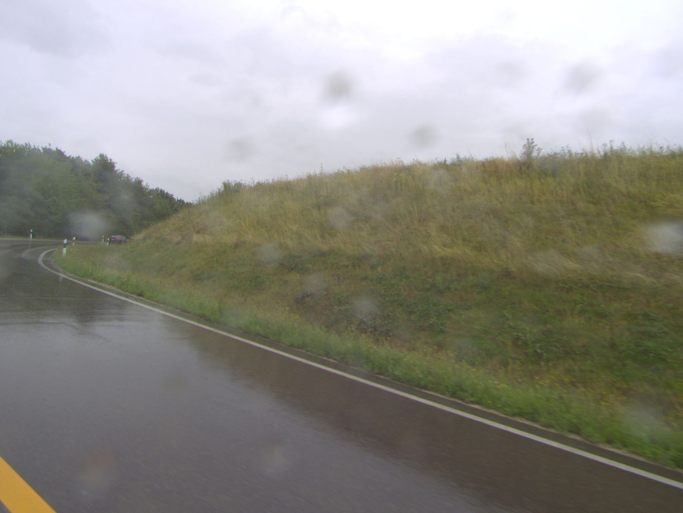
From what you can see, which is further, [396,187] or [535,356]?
[396,187]

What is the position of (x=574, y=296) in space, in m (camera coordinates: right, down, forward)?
(5.18, 0.87, 9.20)

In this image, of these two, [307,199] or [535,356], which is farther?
[307,199]

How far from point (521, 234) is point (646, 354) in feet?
16.7

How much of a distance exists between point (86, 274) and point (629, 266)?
16906mm

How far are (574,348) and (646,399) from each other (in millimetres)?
1589

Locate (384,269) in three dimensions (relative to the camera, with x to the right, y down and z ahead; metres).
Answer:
(1.31, 0.37, 12.58)

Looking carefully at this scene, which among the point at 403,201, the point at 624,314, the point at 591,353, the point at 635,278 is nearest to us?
the point at 591,353

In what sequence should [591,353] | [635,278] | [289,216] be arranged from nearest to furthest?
[591,353]
[635,278]
[289,216]

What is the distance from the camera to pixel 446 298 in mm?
10498

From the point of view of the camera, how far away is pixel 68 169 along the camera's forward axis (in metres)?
67.6

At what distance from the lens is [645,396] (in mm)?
6579

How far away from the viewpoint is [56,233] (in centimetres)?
5988

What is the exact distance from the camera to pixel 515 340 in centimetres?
858

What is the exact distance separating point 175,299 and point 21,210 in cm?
5488

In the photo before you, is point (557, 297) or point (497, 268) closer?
point (557, 297)

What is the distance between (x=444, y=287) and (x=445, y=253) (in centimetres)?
146

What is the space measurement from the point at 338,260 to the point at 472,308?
5.25 metres

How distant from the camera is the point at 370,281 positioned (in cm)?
1217

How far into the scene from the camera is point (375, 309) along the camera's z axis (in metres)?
10.9

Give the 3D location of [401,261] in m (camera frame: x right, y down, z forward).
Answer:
(1.81, 0.15, 12.65)

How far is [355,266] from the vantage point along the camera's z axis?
13.3m

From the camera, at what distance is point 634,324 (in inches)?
316
